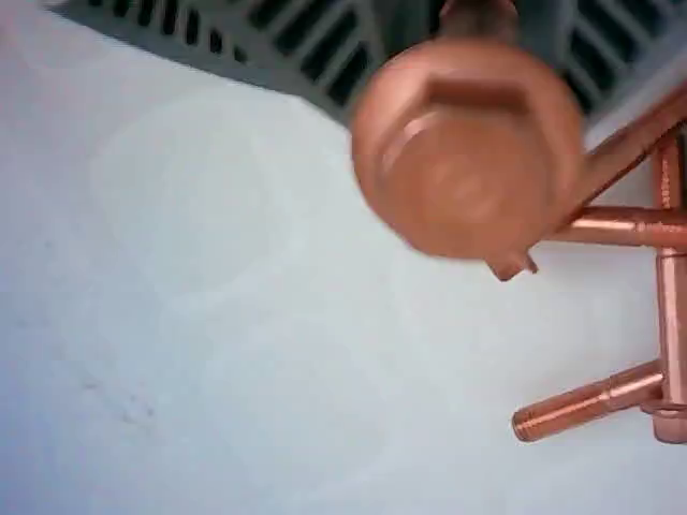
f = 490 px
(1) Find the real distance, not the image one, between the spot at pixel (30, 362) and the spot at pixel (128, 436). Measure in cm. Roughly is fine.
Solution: Approximately 5 cm
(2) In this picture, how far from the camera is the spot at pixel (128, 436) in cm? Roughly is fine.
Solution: Approximately 20 cm
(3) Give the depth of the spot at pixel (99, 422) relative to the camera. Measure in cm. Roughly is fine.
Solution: Approximately 20 cm
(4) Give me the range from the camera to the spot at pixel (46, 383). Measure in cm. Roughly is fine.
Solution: Approximately 20 cm
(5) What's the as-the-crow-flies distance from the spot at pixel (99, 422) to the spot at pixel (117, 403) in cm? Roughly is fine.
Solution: Approximately 1 cm
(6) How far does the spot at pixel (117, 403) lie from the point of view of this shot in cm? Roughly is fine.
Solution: Approximately 20 cm
